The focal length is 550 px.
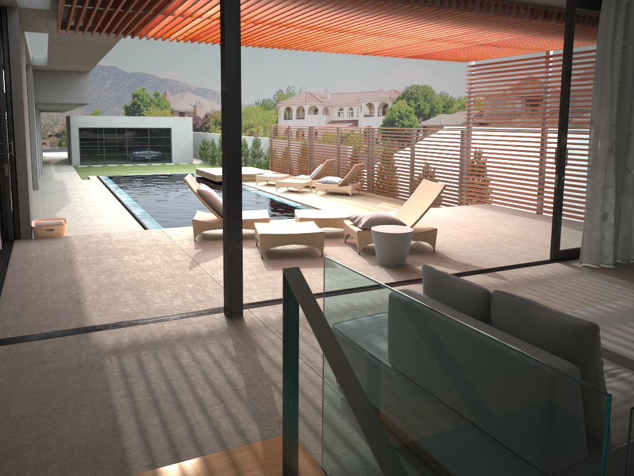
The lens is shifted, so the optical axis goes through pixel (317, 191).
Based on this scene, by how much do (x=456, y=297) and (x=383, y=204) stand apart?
10287 mm

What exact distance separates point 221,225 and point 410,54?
4836 mm

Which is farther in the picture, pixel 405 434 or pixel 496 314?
pixel 496 314

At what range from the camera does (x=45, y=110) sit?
28.2m

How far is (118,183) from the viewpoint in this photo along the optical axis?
16259 mm

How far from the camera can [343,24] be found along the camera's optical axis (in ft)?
22.7

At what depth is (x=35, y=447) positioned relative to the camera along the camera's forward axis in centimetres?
261

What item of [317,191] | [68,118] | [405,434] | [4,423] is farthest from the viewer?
[68,118]

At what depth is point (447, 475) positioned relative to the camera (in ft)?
5.44

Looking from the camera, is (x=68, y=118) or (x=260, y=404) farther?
(x=68, y=118)

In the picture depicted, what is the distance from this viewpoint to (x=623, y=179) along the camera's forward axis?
6.01 meters

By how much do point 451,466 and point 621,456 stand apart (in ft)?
2.59

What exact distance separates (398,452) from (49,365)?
254 cm

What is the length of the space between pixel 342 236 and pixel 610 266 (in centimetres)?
327

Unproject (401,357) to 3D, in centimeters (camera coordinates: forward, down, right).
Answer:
(185, 56, 29)

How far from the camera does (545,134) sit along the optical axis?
946cm

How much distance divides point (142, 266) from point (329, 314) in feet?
13.4

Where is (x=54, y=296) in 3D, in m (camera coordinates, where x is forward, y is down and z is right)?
(4.90, 0.93, -2.35)

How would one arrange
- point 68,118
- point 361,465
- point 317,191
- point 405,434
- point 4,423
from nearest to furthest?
point 405,434
point 361,465
point 4,423
point 317,191
point 68,118

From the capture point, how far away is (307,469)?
246 centimetres

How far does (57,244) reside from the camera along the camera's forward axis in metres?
6.94

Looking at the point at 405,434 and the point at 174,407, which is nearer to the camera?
the point at 405,434

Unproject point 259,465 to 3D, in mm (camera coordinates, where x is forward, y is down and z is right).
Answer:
(2484, 1241, -260)
